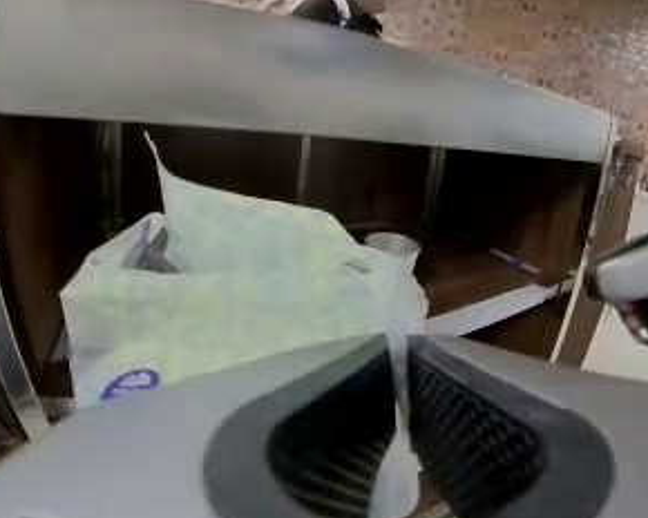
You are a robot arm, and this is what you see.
Please report the distance between the lens and the spot at pixel 629,85. A rough figure will do.
Answer: 66 in.
i need the depth for the spot at pixel 119,155
A rough figure will do.
Answer: 21 in.
Between the spot at pixel 108,61 and the spot at pixel 629,85, what's the distance? A rough figure will do.
Answer: 121 in.
How far back from the lens is the spot at pixel 622,271? A rough figure will do.
Answer: 6 in.
